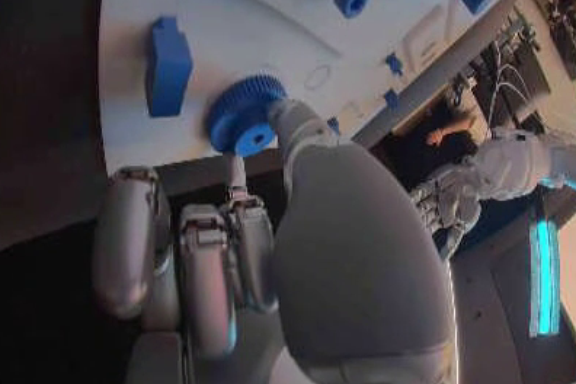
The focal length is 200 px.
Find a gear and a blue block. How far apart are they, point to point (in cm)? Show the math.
Gear: pixel (242, 118), depth: about 11.8 cm
Blue block: pixel (165, 66), depth: about 5.2 cm
Offset across the image: about 1.2 cm
Depth offset = 11.8 - 5.2 = 6.6 cm
Distance = sqrt(offset across the image^2 + depth offset^2) = sqrt(1.2^2 + 6.6^2) = 6.7 cm
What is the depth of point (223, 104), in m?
0.112
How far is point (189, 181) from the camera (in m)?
0.190
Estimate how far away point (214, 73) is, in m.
0.097
